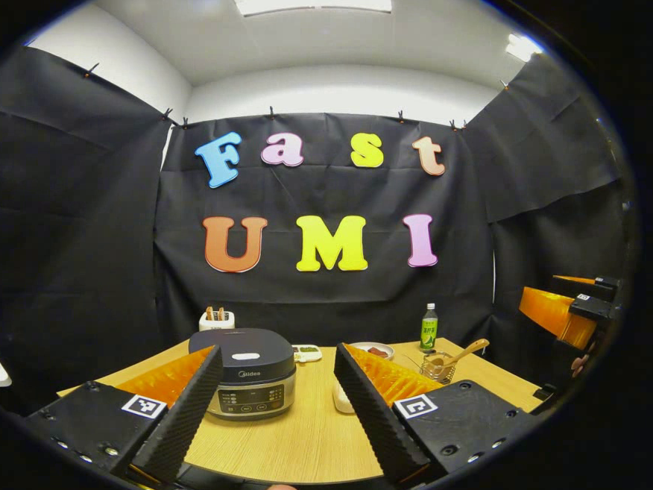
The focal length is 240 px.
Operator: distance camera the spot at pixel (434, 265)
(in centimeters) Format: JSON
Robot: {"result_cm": 107.9}
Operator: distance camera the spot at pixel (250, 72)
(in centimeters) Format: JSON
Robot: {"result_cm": 145.2}
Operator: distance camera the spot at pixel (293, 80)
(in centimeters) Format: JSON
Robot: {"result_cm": 137.4}
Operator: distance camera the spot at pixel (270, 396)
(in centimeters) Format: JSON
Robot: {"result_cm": 32.4}
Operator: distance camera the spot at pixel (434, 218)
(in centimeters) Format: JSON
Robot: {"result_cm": 109.2}
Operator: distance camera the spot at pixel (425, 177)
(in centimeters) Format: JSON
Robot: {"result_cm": 113.0}
